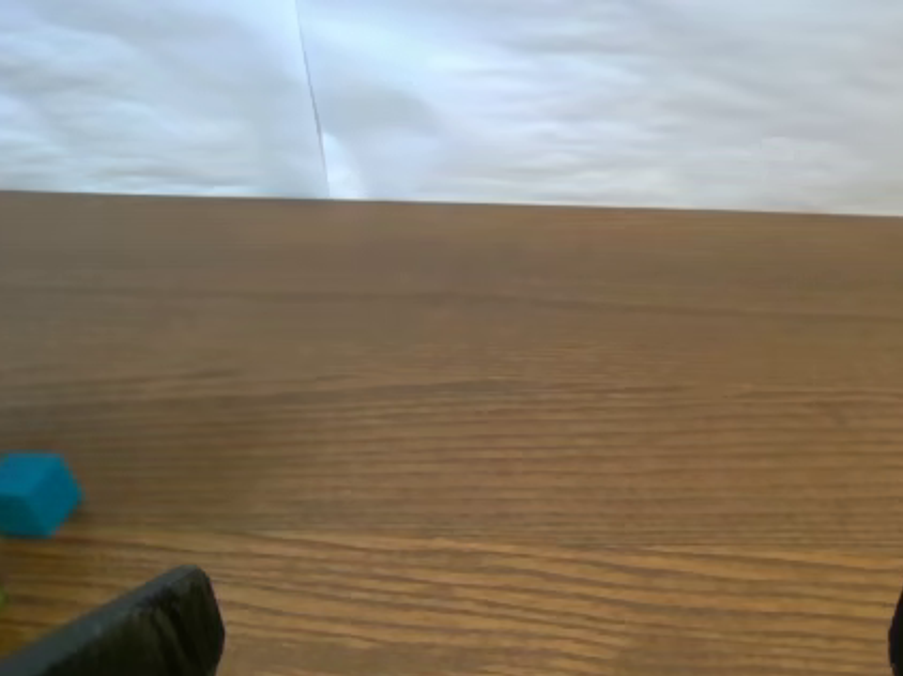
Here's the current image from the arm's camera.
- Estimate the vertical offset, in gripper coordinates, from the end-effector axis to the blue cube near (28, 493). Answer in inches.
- Shift 4.3 in down.
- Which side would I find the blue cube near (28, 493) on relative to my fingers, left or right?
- From what I can see, left.
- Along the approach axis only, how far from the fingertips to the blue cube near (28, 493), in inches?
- Around 6.6 in to go.
